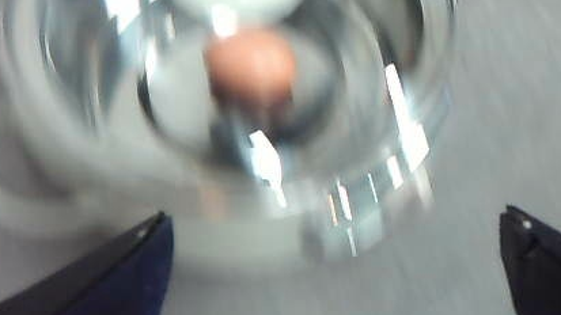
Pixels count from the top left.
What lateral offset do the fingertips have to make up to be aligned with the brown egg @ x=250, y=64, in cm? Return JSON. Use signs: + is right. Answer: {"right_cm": -5.5}
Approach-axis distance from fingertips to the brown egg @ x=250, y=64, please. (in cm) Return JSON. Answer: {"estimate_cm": 26.1}
